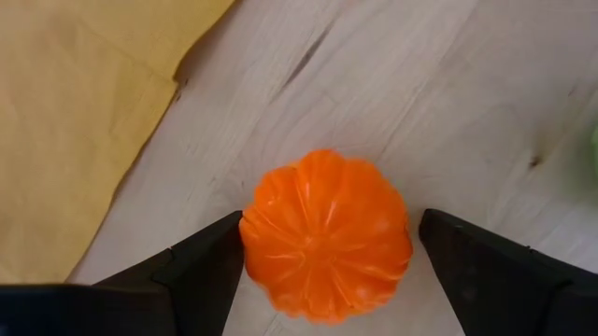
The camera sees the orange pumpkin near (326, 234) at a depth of 0.078 metres.
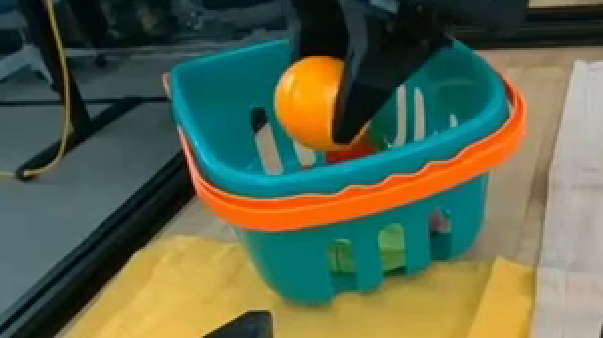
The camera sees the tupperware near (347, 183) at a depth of 0.281 metres.
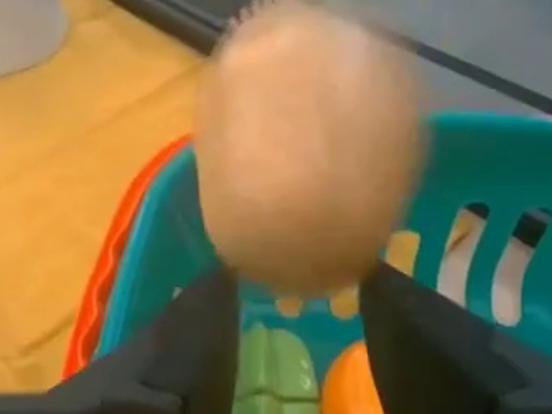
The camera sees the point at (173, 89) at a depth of 0.377 metres.
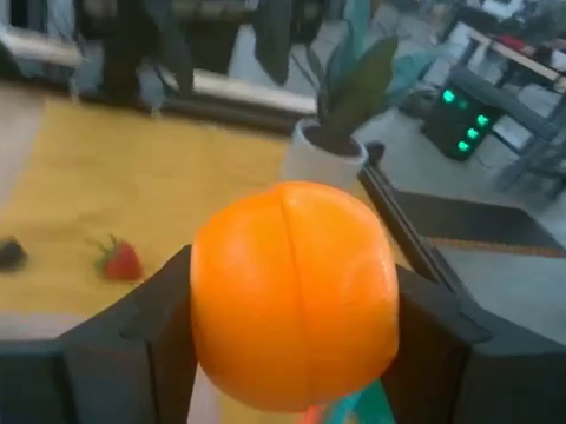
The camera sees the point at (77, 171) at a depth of 0.397 metres.
